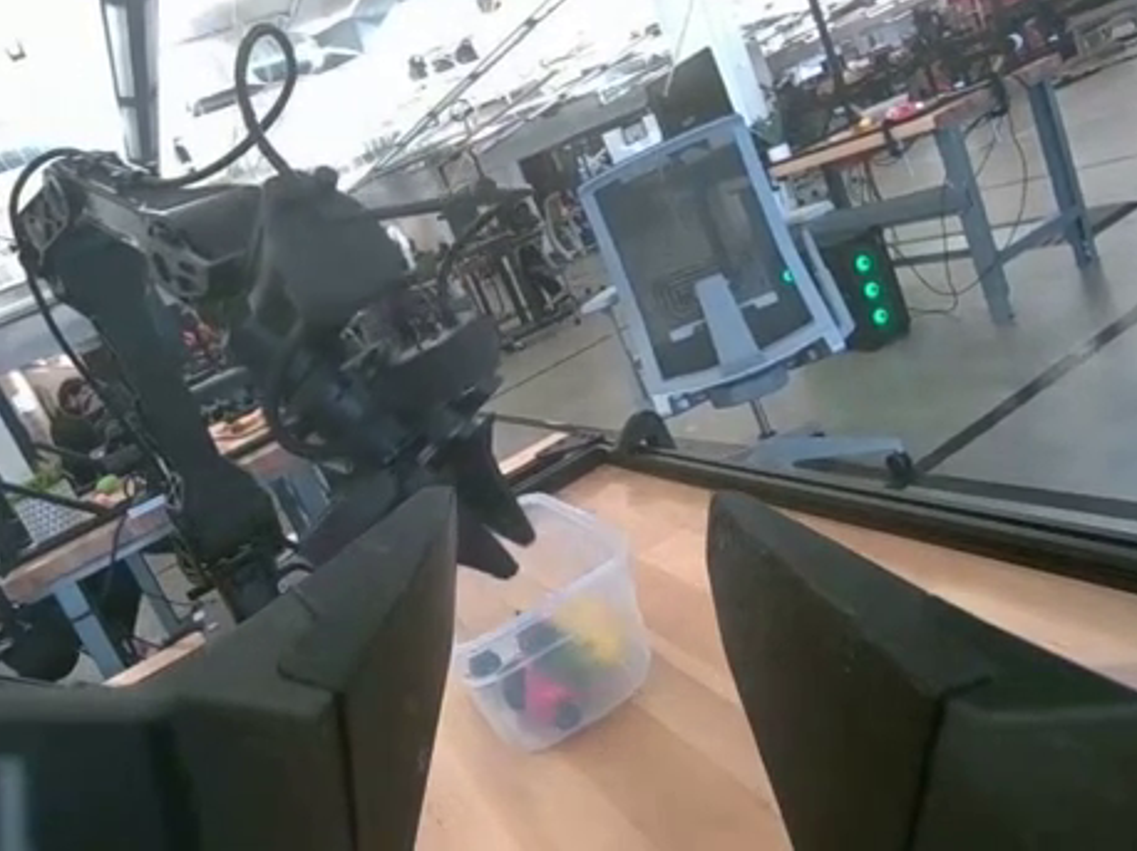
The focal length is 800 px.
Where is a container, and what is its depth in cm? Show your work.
Pixel: (552, 638)
Edges: (473, 699), (627, 544)
Size in the image = √((627 − 473)² + (699 − 544)²) = 218 px
Real size ≈ 11.8 cm
Depth = focal length × real size / size in the image = 800 × 11.8 / 218 = 43.3 cm
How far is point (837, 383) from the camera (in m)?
3.343
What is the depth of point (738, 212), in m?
2.323
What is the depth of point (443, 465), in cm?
46.5
